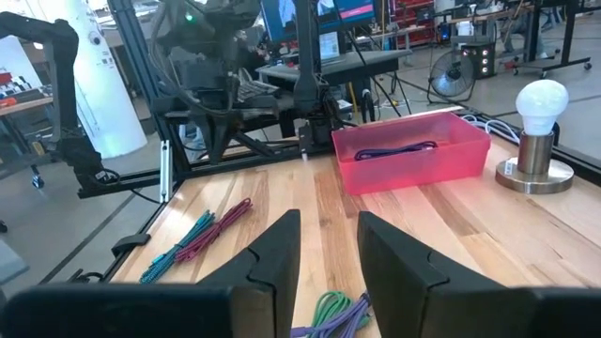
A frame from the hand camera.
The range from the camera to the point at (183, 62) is 425mm.
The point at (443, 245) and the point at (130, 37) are 679mm apart.
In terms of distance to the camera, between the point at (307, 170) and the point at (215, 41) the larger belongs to the point at (307, 170).
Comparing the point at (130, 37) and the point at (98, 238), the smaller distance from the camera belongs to the point at (130, 37).
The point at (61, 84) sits 635mm from the camera.
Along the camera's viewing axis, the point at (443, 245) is 379mm out.
